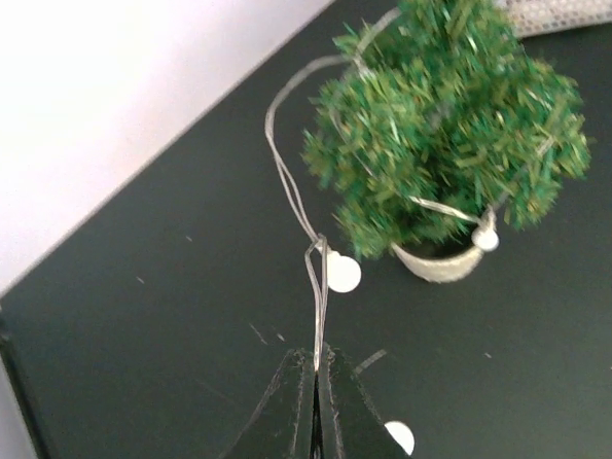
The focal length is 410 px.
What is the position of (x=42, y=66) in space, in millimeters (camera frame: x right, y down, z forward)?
(-325, -201, 502)

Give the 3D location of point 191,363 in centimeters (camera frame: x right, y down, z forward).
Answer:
(-13.2, 15.6, 47.0)

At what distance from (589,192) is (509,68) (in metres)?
0.26

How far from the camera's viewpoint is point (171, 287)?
20.91 inches

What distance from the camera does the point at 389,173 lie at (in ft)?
0.79

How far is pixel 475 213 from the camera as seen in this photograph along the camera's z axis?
258 millimetres

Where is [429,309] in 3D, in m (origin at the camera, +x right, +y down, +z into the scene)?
(0.129, 0.083, 0.416)

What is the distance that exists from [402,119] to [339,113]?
0.05 metres

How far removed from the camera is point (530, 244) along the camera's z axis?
416 millimetres

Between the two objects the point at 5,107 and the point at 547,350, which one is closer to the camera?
the point at 547,350

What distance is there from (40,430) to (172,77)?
19.92 inches

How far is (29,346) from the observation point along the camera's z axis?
0.56m

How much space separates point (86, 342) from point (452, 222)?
0.49 m

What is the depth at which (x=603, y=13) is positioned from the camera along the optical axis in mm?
503

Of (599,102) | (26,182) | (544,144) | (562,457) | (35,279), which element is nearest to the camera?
(544,144)

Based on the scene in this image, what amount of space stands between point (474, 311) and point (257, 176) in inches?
13.27

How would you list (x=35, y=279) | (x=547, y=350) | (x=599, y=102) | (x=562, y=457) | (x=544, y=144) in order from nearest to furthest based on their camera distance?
1. (x=544, y=144)
2. (x=562, y=457)
3. (x=547, y=350)
4. (x=599, y=102)
5. (x=35, y=279)

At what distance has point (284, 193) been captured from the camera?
1.798 feet

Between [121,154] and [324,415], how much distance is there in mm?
651

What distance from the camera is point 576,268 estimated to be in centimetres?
39.1

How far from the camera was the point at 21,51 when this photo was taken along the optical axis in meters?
0.48

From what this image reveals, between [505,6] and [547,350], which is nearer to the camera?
[547,350]

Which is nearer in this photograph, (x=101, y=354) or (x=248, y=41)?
(x=101, y=354)
